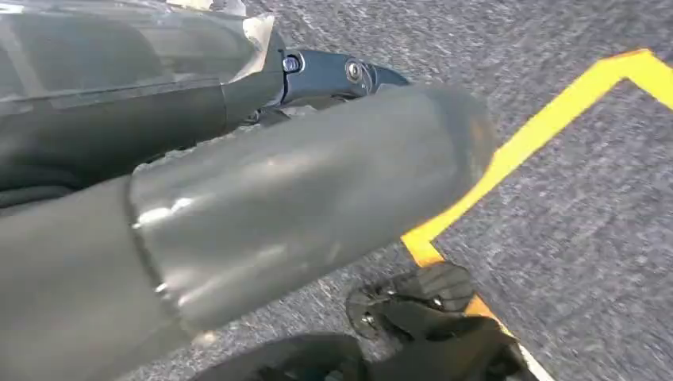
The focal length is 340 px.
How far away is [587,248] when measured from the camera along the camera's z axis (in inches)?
13.24

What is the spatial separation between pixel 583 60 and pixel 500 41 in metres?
0.082

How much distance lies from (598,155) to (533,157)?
0.194 ft

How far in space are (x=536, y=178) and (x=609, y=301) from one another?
0.457 feet

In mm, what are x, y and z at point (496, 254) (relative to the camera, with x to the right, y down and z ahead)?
(162, 65, 356)

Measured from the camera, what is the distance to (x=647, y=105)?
32.2 cm

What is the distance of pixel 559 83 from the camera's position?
0.340m

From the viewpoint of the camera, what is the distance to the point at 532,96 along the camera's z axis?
0.347m

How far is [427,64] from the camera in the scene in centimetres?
37.0

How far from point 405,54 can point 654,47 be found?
0.234m

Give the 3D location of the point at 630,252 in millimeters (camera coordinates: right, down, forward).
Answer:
(281, 58, 328)

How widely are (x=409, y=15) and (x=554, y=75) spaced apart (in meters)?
0.164

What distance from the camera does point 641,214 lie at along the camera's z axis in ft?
1.066

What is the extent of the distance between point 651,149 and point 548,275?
0.505 feet

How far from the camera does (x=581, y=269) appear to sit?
13.30 inches

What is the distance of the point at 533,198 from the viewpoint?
1.141 feet

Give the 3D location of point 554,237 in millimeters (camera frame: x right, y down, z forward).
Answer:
(216, 46, 343)

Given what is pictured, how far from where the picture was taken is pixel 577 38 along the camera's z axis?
33.6cm
